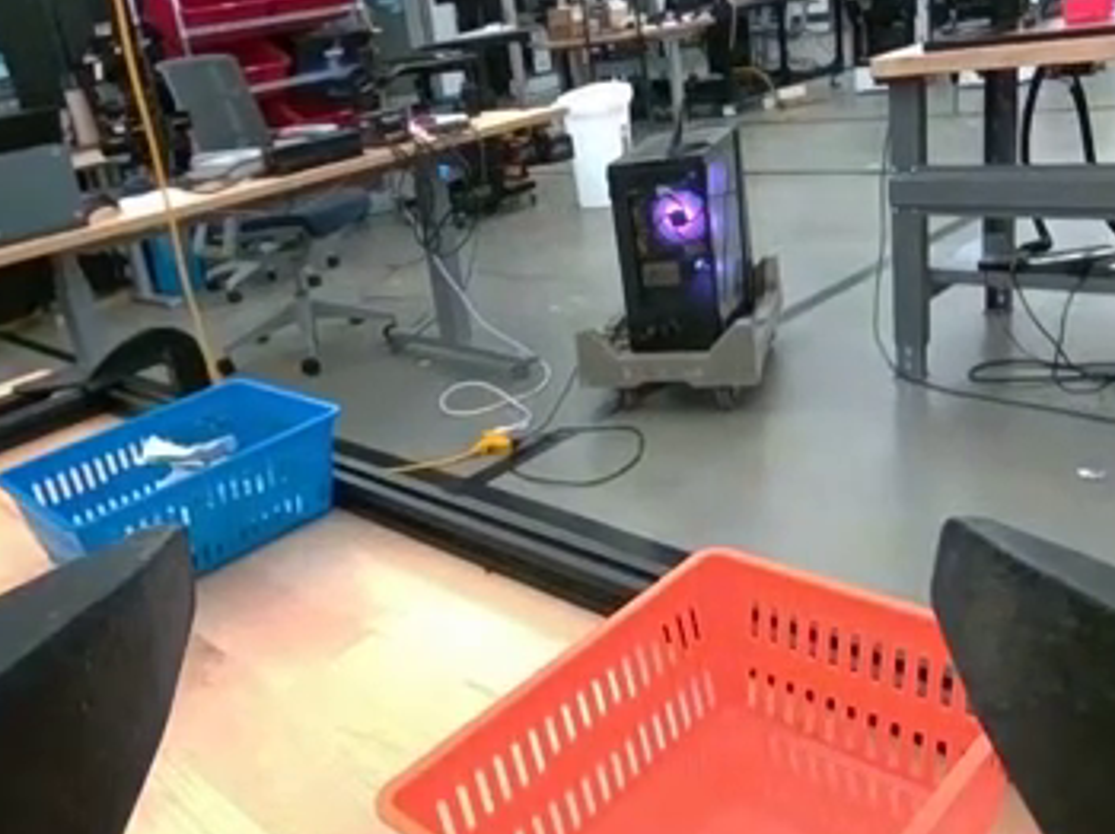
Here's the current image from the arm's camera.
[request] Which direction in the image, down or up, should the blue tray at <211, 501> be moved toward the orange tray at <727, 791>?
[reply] down
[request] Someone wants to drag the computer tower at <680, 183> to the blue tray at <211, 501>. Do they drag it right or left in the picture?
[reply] left
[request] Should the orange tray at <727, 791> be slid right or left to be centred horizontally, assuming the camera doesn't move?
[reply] left
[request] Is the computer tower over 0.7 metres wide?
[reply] no
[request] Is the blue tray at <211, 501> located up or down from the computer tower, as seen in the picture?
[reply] down
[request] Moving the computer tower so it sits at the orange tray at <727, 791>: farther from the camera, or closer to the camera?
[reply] closer
